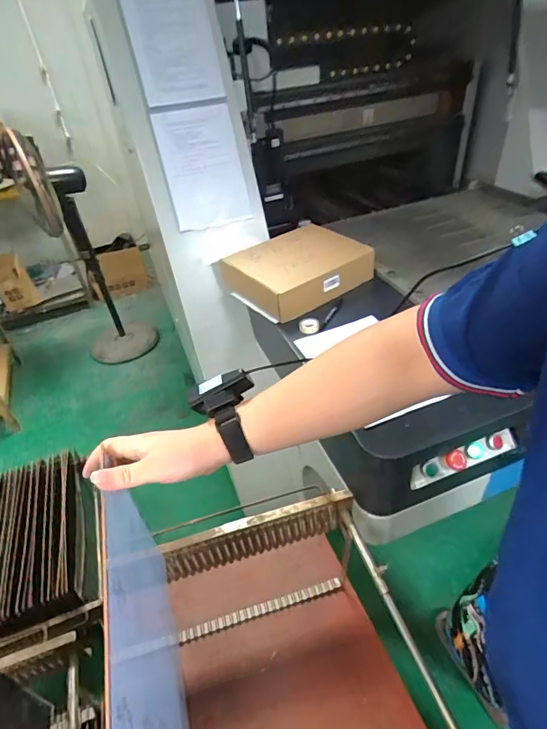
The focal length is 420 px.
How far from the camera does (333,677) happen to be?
72.1cm

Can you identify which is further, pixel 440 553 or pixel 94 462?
pixel 440 553

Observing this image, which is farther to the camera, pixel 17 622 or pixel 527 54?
pixel 527 54

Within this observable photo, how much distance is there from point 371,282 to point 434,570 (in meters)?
0.94

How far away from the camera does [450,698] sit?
1.07m

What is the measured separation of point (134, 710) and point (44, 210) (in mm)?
1963

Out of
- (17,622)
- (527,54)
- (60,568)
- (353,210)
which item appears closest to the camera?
(17,622)

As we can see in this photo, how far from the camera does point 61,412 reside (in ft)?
6.79

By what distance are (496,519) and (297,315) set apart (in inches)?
39.43

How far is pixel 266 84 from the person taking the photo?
130.1 centimetres

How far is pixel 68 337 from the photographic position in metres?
2.61

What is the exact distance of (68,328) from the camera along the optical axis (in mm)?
2668

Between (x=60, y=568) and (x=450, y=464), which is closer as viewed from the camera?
(x=450, y=464)

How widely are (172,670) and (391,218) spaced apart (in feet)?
4.37

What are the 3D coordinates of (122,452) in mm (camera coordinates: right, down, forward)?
(-156, 91, 430)

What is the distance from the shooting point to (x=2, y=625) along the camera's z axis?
1039mm

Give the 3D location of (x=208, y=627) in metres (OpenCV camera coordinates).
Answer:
(-0.121, 0.493, 0.779)

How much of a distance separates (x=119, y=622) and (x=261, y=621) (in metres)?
0.26

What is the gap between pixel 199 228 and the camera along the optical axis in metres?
1.26

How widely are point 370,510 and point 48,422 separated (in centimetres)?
177.9

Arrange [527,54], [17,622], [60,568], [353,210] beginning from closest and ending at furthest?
[17,622] → [60,568] → [527,54] → [353,210]

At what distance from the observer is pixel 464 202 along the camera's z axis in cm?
143.0

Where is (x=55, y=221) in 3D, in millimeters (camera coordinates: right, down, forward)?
(-1048, -689, 2004)
